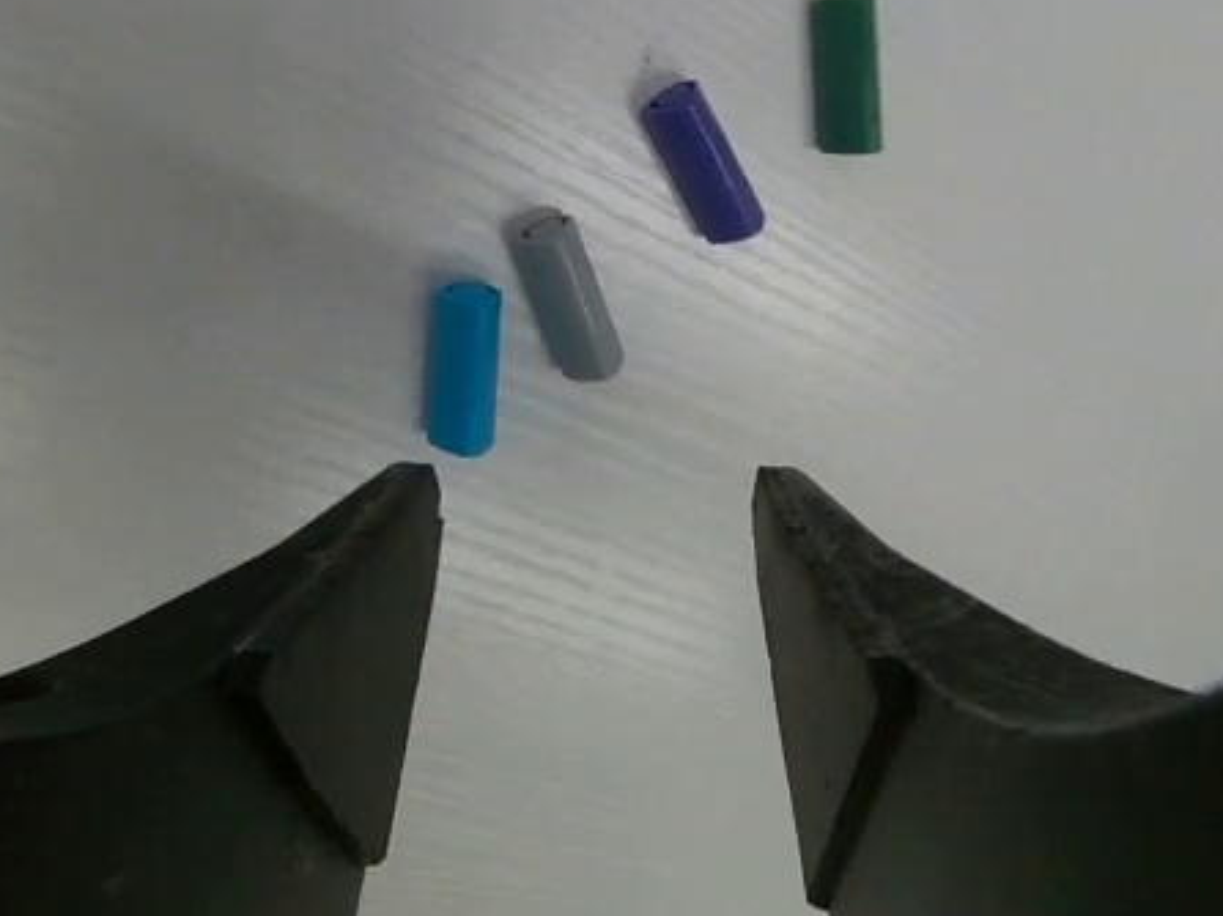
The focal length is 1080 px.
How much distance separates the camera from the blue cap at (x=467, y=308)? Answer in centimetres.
Roughly 19 centimetres.

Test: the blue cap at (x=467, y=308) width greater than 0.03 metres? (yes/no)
No.

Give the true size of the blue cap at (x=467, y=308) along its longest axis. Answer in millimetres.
It's about 31 millimetres long.

